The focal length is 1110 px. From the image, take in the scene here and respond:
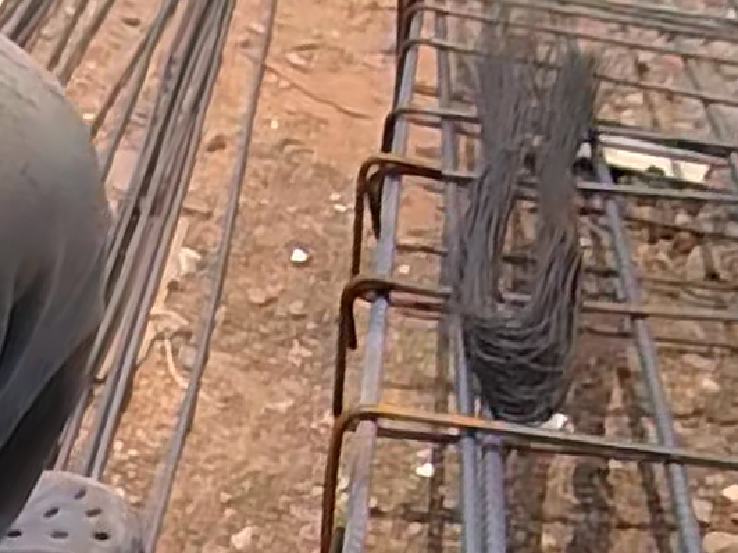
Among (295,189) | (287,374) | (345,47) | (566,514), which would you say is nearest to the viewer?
(566,514)

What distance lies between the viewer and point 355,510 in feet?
1.768

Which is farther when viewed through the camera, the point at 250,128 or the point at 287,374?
the point at 250,128

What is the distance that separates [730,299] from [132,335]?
0.497 metres

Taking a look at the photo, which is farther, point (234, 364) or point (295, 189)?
point (295, 189)

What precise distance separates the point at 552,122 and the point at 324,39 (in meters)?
0.716

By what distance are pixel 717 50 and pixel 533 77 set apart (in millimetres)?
222

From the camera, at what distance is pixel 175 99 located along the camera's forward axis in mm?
1246

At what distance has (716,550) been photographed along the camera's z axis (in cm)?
74.7

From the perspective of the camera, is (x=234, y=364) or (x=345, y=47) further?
(x=345, y=47)

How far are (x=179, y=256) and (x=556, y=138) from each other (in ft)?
1.221

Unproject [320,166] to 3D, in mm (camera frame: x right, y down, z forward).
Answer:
(-51, -116, 1166)

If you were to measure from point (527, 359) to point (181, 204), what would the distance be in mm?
587

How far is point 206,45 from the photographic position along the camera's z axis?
4.698 feet

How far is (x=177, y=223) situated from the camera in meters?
1.045

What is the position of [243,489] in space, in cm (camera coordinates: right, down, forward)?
(-8.7, 14.9, 77.5)

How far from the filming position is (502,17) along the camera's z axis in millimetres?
1026

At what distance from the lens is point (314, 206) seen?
42.86 inches

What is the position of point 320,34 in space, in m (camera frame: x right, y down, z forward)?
(-0.066, -0.327, 1.501)

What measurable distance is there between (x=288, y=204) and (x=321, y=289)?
148 mm

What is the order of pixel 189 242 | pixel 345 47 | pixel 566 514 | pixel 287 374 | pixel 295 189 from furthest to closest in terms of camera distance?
pixel 345 47, pixel 295 189, pixel 189 242, pixel 287 374, pixel 566 514

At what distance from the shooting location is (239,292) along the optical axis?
0.969 meters

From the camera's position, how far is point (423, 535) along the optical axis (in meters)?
0.764
